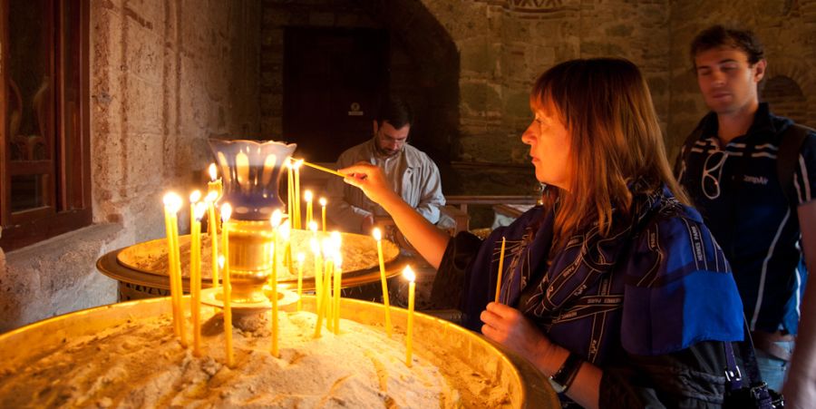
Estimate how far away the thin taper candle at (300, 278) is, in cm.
115.2
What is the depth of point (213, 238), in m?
1.102
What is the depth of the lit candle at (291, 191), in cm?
188.6
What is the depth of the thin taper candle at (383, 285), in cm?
116.2
